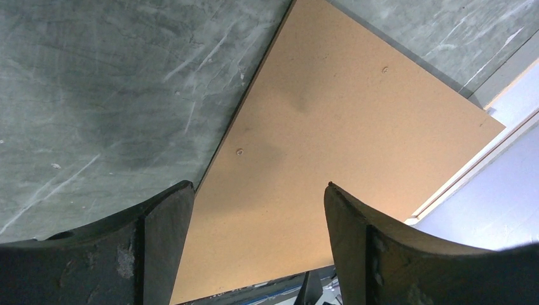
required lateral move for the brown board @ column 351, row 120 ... right
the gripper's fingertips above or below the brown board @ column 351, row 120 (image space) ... below
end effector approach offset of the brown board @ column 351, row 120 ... 7.2 centimeters
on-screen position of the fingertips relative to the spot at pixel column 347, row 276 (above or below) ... above
